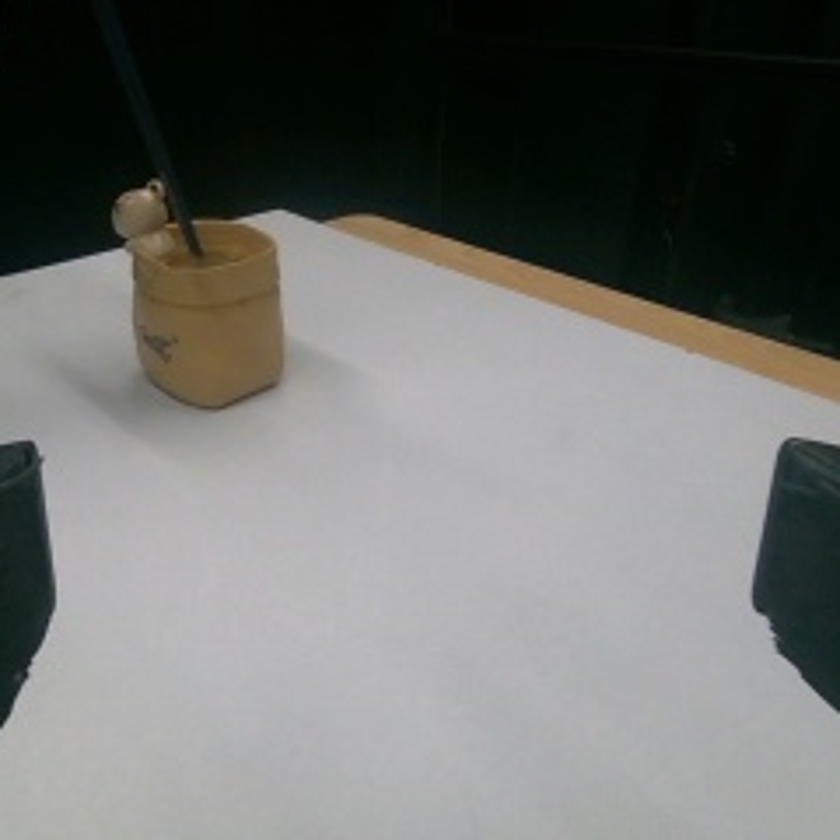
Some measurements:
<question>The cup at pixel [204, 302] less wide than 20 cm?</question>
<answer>yes</answer>
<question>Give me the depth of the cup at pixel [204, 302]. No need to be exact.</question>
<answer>0.36 m</answer>
